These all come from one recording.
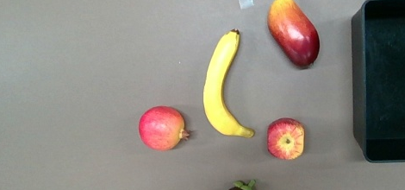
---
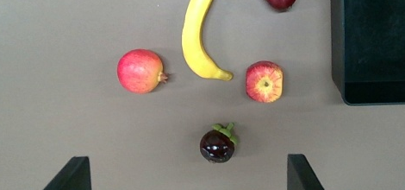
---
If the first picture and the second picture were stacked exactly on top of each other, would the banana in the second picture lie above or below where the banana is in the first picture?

Above

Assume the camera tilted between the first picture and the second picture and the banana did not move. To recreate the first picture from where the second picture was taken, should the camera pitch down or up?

Up

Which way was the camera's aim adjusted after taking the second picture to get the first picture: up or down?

Up

